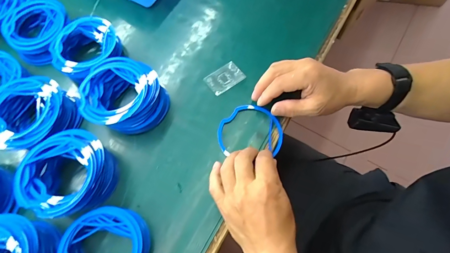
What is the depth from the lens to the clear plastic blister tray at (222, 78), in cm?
42.7
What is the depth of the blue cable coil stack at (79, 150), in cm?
35.5
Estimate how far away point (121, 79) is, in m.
0.369
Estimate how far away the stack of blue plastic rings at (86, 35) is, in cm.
43.2
